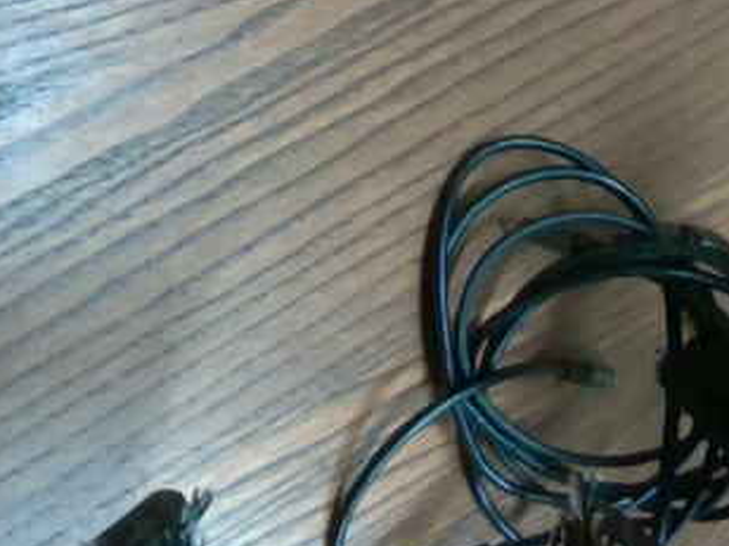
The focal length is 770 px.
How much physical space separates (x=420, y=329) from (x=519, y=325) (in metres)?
0.041

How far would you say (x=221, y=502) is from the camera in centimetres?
23.7

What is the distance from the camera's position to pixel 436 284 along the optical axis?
0.260 meters

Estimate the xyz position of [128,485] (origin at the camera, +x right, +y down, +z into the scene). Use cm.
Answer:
(-6.7, 6.1, 22.2)

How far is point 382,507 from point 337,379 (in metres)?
0.052

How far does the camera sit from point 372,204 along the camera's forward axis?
9.74 inches

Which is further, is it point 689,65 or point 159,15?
point 689,65

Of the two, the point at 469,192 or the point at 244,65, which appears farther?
the point at 469,192

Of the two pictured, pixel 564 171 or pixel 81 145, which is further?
pixel 564 171

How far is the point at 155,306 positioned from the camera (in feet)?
0.714

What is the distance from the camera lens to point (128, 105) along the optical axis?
0.206 m

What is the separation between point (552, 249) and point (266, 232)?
0.117m

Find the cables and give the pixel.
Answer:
[585, 374]

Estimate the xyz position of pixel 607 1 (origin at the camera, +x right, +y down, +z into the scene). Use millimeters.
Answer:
(91, -103, 285)

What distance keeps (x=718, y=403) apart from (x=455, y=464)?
0.094m

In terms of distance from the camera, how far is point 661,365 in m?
0.329

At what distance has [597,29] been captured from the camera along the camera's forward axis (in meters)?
0.284

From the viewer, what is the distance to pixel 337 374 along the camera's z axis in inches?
9.86
